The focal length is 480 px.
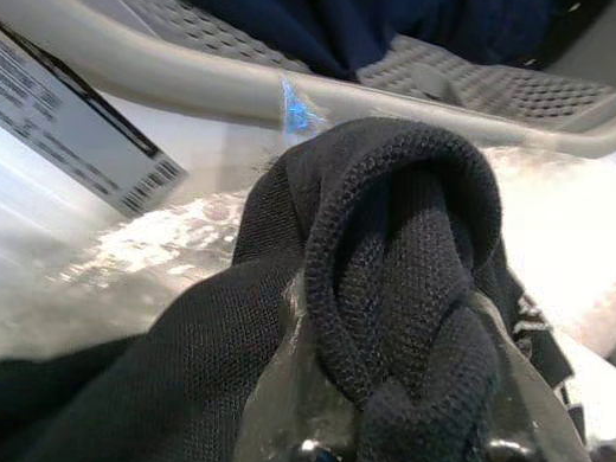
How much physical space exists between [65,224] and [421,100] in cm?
13.6

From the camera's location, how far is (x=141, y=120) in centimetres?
15.2

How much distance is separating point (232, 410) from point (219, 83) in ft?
0.354

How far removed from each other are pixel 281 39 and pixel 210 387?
0.462 ft

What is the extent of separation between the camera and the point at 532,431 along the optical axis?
0.050 meters

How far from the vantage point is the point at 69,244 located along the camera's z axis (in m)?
0.149

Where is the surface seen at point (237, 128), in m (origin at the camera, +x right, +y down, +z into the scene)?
(-0.023, -0.034, 0.166)

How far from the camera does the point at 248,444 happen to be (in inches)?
2.52

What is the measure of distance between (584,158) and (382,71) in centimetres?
13.2

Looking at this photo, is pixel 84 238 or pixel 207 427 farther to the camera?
pixel 84 238

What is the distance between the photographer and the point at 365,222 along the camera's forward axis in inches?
2.56

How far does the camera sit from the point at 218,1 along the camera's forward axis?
6.88 inches

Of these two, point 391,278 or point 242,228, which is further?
point 242,228

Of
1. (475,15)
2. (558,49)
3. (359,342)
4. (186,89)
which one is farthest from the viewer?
(558,49)

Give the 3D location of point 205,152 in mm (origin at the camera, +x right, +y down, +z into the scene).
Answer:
(-34, -26, 166)

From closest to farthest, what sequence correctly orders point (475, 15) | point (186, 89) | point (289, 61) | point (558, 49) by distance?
point (186, 89) → point (289, 61) → point (475, 15) → point (558, 49)

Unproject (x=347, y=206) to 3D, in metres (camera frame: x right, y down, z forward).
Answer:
(0.005, -0.003, 0.062)

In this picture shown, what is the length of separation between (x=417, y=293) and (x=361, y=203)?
0.014 meters

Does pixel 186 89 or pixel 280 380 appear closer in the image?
pixel 280 380

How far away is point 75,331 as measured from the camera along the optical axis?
146 millimetres

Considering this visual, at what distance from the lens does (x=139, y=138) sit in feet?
0.510

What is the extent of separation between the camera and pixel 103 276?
0.152m
